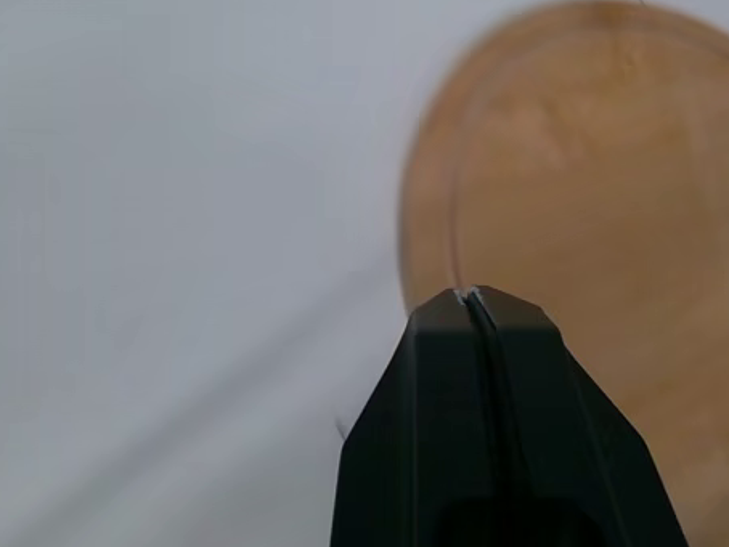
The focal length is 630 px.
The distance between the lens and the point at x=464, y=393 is 0.07 meters.
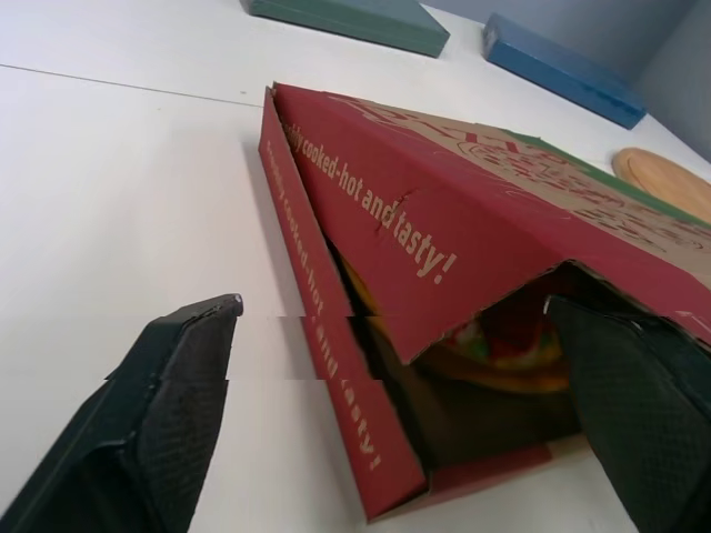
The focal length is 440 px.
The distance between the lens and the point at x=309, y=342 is 0.18 meters.
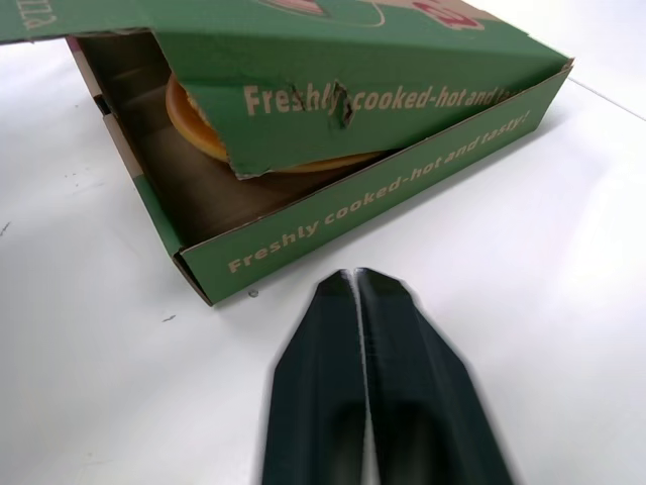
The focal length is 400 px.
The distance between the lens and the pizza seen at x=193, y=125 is 0.17 meters.
